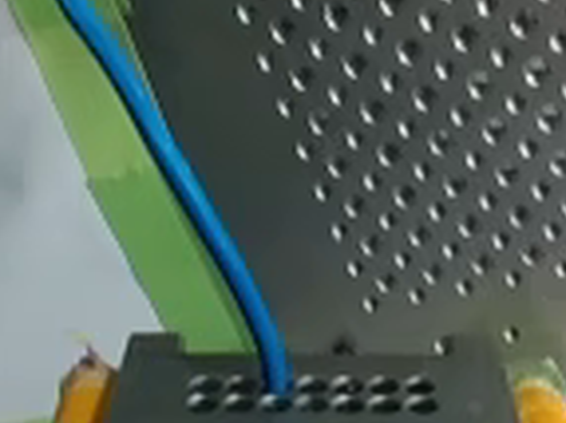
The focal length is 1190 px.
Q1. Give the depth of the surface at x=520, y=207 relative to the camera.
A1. 45.8 cm.

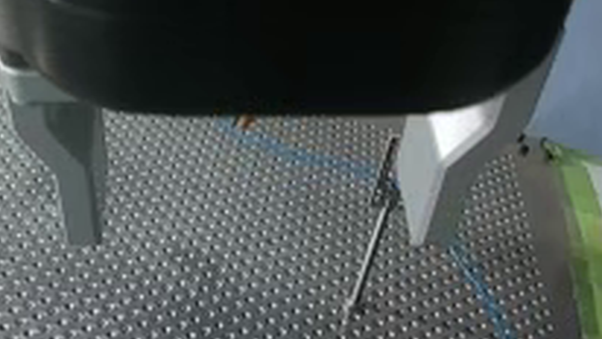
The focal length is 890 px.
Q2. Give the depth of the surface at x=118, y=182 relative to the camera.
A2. 84.9 cm.

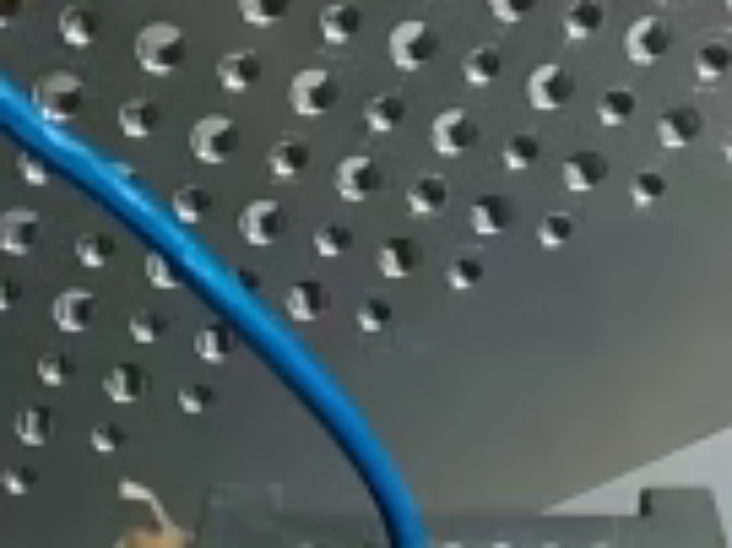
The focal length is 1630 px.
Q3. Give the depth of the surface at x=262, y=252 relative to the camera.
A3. 31.5 cm.

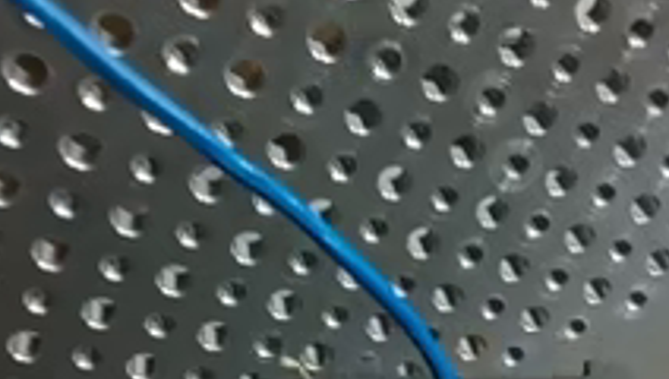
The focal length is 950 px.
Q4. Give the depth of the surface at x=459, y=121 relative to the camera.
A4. 23.4 cm.

